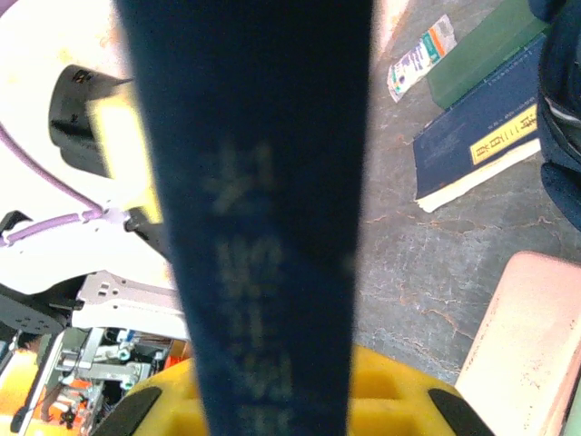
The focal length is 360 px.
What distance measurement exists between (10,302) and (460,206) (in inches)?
19.35

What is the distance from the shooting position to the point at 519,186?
34.7 cm

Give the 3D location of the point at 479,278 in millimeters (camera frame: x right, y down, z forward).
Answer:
(186, 63, 353)

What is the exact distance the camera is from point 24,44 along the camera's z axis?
580mm

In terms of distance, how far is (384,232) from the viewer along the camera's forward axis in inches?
19.95

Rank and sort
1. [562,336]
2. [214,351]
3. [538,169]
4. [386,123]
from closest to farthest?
[214,351] → [562,336] → [538,169] → [386,123]

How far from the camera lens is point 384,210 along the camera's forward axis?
524 millimetres

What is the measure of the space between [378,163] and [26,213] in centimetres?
60.5

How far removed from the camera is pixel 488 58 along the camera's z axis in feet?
1.349

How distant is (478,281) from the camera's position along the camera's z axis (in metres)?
0.353

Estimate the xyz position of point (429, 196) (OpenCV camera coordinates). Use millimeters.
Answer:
(166, -23, 434)

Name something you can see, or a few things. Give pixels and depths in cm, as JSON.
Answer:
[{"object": "green book", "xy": [490, 46], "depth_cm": 41.3}]

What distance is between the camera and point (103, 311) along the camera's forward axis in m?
0.416

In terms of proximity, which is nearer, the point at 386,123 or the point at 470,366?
the point at 470,366

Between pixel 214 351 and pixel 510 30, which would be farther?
pixel 510 30

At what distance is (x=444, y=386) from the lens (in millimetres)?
64

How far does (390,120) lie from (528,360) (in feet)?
1.386

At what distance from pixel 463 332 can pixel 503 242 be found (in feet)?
0.318
